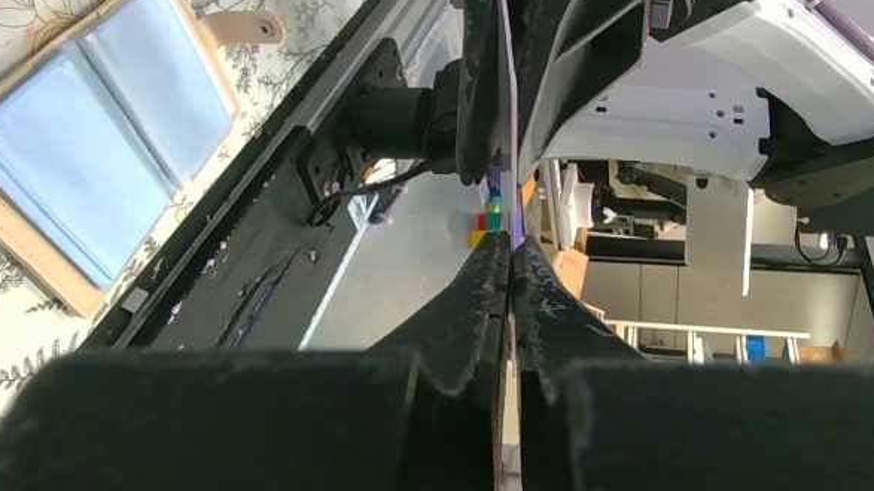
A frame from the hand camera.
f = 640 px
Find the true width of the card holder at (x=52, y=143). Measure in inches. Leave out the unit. 2.5
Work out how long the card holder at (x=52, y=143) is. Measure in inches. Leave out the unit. 3.6
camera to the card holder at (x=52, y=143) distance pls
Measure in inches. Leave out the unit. 10.9
